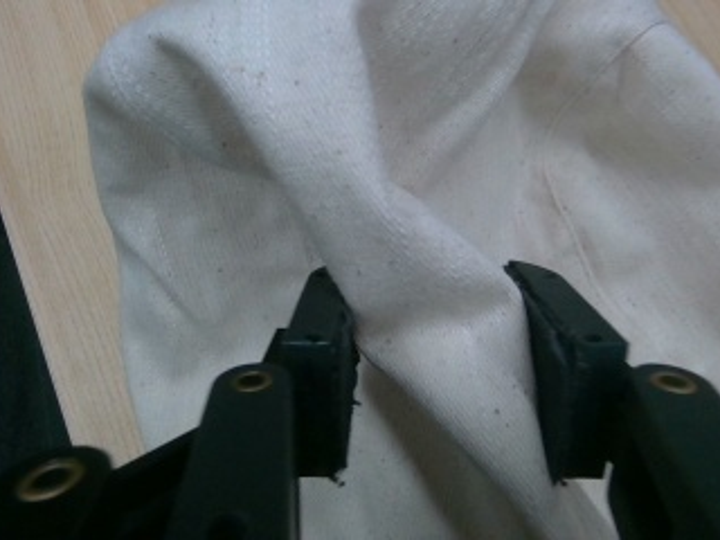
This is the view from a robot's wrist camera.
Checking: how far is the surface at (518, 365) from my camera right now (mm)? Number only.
85

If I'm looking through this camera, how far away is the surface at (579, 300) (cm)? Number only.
8.3

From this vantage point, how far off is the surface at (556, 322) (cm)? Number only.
7.8

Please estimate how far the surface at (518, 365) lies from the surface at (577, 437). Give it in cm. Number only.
1.6

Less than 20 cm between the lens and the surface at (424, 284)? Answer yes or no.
yes

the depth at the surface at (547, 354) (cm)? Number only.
7.9

